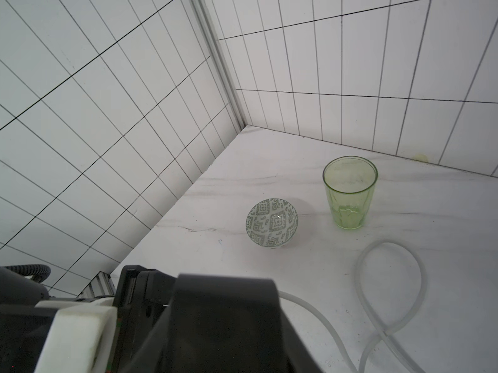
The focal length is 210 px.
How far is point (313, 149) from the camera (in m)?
0.634
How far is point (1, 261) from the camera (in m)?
0.503
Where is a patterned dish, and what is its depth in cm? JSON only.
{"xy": [272, 219], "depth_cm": 51.7}
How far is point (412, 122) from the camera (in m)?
0.442
